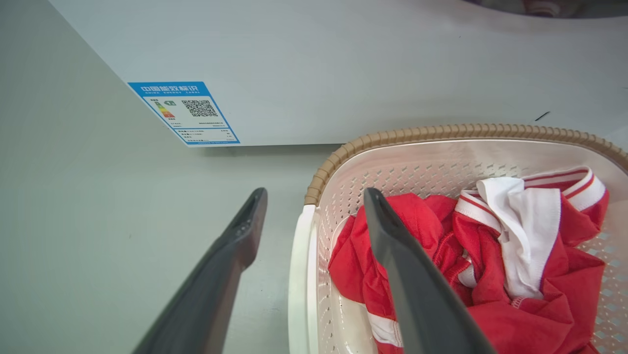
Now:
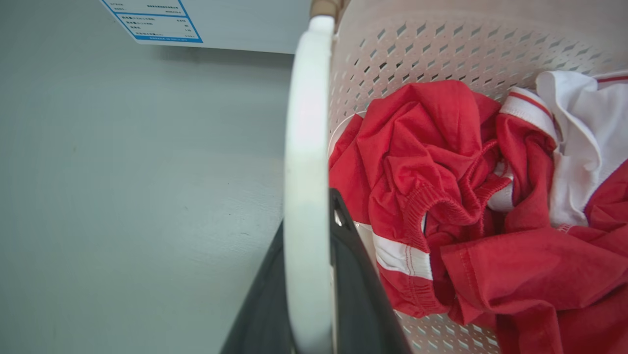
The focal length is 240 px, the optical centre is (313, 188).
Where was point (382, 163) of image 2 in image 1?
[370, 255]
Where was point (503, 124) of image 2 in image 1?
[455, 220]
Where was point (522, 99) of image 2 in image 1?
[466, 201]
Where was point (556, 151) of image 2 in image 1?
[500, 238]
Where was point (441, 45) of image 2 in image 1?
[398, 175]
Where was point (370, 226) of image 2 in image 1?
[365, 305]
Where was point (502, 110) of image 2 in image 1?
[455, 208]
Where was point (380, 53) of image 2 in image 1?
[357, 185]
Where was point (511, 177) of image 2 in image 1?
[470, 260]
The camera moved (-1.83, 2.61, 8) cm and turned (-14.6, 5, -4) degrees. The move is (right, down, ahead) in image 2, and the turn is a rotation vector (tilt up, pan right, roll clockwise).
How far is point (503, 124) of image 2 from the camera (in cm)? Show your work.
In image 1: (455, 220)
Lens distortion: small
With the camera's turn undone = (455, 220) rotated by (14.6, -5, 4) degrees = (427, 167)
Parallax in x = 427 − 503 = -76 px
Pixels from centre = 427 − 313 = 114 px
Depth = (focal length × move right − pixels from centre × move ahead) / parallax = (240 × (-1.83) − 114 × 8) / (-76) = (-439.2 − 912) / (-76) = -1351.2 / (-76) = 17.8 cm
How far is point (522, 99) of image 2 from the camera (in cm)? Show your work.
In image 1: (466, 201)
Lens distortion: too large to triangulate
Depth ≈ 16.9 cm
